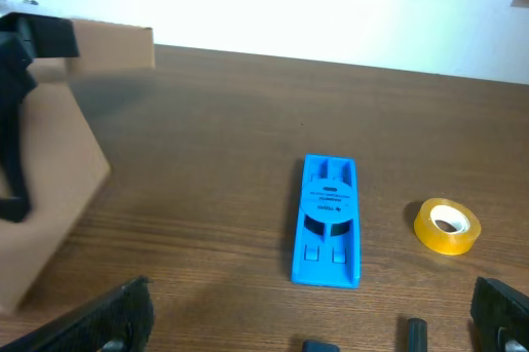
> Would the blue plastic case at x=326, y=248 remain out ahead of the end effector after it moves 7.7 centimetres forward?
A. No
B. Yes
B
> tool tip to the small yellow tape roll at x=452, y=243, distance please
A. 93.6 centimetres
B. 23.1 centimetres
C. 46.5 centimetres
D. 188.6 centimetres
B
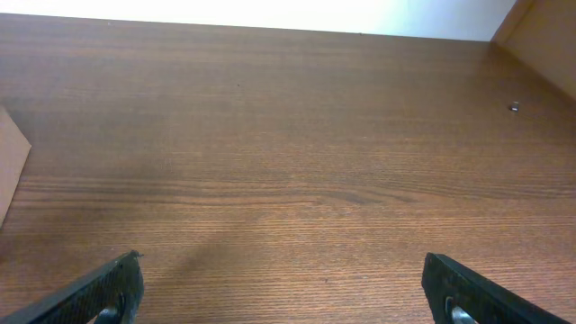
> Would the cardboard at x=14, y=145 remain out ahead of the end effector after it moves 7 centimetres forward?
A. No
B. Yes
B
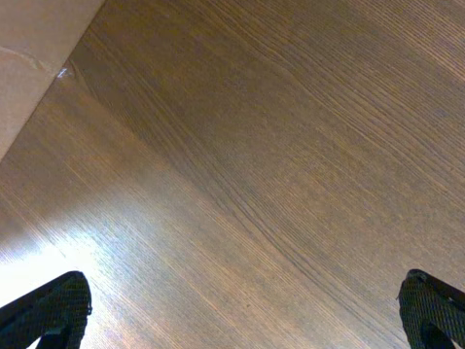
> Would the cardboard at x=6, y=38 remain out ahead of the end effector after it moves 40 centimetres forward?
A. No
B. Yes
A
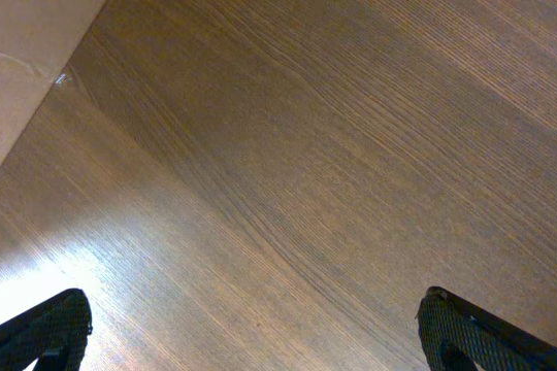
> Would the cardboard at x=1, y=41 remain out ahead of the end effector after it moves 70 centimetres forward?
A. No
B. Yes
A
